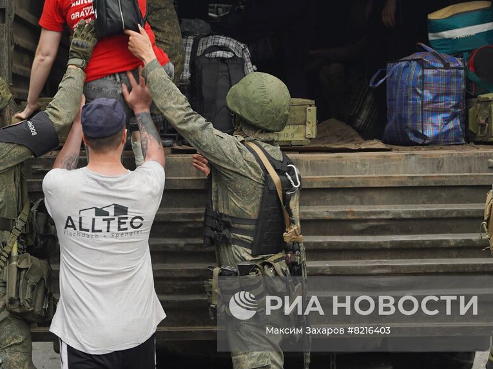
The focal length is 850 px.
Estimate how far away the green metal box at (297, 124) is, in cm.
434.0
